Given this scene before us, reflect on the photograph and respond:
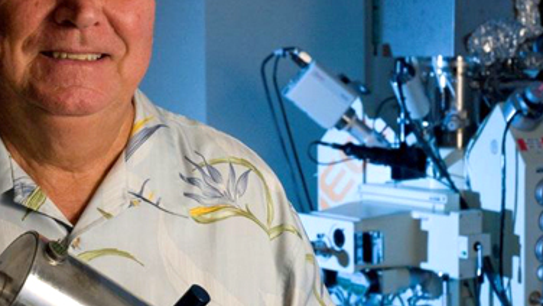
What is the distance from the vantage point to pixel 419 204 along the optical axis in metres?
2.82

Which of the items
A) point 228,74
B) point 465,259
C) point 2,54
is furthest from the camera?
point 228,74

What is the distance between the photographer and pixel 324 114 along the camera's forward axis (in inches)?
116

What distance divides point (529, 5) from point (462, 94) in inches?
11.3

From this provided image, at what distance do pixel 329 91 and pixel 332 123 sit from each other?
3.2 inches

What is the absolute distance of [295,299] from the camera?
1.33 metres

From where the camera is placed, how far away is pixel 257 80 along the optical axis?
10.8 feet

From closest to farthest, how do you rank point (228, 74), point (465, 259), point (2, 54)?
1. point (2, 54)
2. point (465, 259)
3. point (228, 74)

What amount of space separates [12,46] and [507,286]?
183 centimetres

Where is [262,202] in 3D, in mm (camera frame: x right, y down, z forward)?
(-11, 57, 1346)

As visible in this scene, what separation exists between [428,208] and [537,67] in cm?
49

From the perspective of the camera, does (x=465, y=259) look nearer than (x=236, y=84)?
Yes

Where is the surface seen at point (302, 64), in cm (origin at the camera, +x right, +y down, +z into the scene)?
(8, -23, 300)

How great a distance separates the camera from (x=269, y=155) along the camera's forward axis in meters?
3.36

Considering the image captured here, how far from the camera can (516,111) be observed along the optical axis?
2.73m

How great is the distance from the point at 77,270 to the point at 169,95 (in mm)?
2321

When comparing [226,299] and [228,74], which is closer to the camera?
[226,299]

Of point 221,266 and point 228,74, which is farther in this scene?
point 228,74

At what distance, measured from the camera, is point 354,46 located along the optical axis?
3.54 metres

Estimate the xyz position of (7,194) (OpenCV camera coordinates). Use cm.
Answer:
(-27, 4, 122)

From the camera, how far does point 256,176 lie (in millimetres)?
1360

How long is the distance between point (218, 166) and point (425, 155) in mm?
1575

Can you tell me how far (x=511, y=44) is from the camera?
290cm
